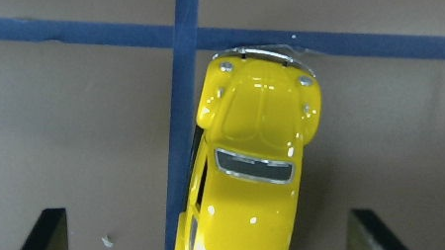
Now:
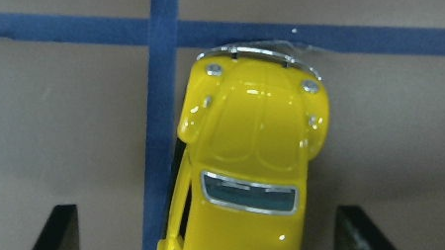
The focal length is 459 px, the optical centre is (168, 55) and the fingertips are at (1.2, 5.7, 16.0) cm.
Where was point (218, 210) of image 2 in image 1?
[228, 179]
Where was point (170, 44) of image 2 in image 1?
[191, 47]
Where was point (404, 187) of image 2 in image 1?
[389, 172]
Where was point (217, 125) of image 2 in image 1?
[227, 112]
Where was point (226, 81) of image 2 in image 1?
[236, 76]
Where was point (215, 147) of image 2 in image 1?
[226, 129]
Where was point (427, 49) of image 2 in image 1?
[407, 53]
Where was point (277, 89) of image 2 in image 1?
[278, 83]
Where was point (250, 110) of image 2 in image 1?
[255, 99]
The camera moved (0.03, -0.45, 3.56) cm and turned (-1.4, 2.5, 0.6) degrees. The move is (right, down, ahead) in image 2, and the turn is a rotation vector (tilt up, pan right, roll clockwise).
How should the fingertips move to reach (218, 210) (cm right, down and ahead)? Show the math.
Match in image 1: (228, 179)
Lens distortion: small
With the camera's turn undone = (228, 179) rotated by (1.4, -2.5, -0.6) degrees = (209, 166)
Parallax in y = 166 - 210 = -44 px
Pixels from centre = 166 - 55 = 111 px
Depth = (focal length · move down - pixels from centre · move ahead) / parallax = (459 · (-0.45) - 111 · 3.56) / (-44) = (-206.55 - 395.16) / (-44) = -601.71 / (-44) = 13.7 cm
Right of the camera = (x - centre x) · depth / focal length = (218 - 168) · 13.7 / 459 = 1.5 cm
Down from the camera = (y - centre y) · depth / focal length = (210 - 55) · 13.7 / 459 = 4.6 cm
From the fingertips = (right, down, depth) - fingertips = (1.5, 4.6, 13.7) - (1.2, 5.7, 16.0) = (0.3, -1.1, -2.3) cm
Between the fingers? maybe
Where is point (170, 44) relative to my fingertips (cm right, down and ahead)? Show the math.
Match in image 1: (191, 47)
Lens distortion: small
With the camera's turn undone = (191, 47) rotated by (1.4, -2.5, -0.6) degrees = (171, 36)
Parallax in y = 36 - 44 = -8 px, too small to triangulate
Depth ≈ 16.7 cm
Right of the camera = (x - centre x) · depth / focal length = (170 - 168) · 16.7 / 459 = 0.1 cm
Down from the camera = (y - centre y) · depth / focal length = (44 - 55) · 16.7 / 459 = -0.4 cm
From the fingertips = (right, down, depth) - fingertips = (0.1, -0.4, 16.7) - (1.2, 5.7, 16.0) = (-1.1, -6.1, 0.7) cm
Between the fingers? no
